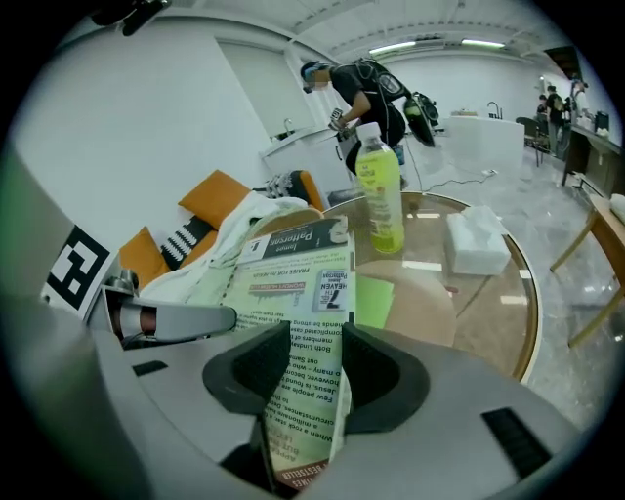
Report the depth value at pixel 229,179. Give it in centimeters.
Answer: From where the picture was taken, pixel 229,179 is about 90.9 cm away.
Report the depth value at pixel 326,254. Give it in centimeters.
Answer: From where the picture was taken, pixel 326,254 is about 13.5 cm away.
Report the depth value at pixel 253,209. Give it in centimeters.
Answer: From where the picture was taken, pixel 253,209 is about 80.8 cm away.
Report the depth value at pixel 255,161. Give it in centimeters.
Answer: From where the picture was taken, pixel 255,161 is about 122.5 cm away.
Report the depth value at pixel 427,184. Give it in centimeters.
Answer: From where the picture was taken, pixel 427,184 is about 124.5 cm away.
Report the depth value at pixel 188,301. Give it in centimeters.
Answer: From where the picture was taken, pixel 188,301 is about 53.0 cm away.
